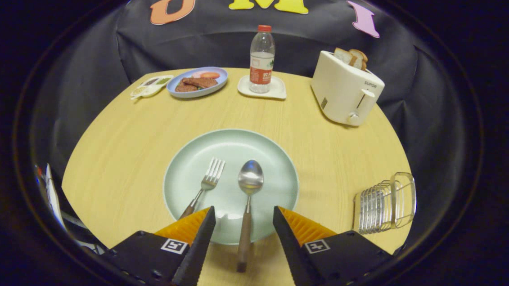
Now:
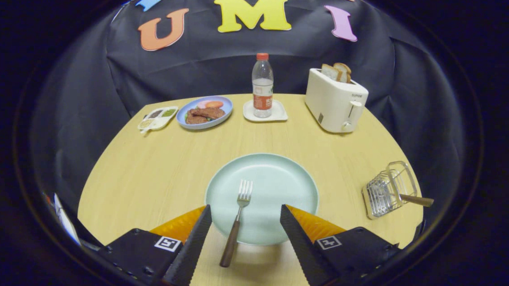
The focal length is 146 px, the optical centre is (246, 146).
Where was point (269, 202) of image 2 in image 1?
[239, 188]
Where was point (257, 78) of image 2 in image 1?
[256, 50]
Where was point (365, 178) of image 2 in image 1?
[361, 182]
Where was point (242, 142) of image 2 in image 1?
[227, 116]
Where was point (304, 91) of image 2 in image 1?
[311, 75]
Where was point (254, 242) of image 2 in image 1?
hidden
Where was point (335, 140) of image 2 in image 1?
[337, 131]
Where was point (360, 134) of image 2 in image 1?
[366, 130]
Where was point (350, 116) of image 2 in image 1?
[359, 107]
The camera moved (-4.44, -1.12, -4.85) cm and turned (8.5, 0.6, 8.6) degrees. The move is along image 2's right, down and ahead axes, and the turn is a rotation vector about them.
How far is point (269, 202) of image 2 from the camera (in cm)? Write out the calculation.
In image 1: (239, 188)
Lens distortion: too large to triangulate
Estimated depth ~ 24.7 cm
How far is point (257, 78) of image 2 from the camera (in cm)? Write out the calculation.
In image 1: (256, 50)
Lens distortion: too large to triangulate
Estimated depth ~ 35.7 cm
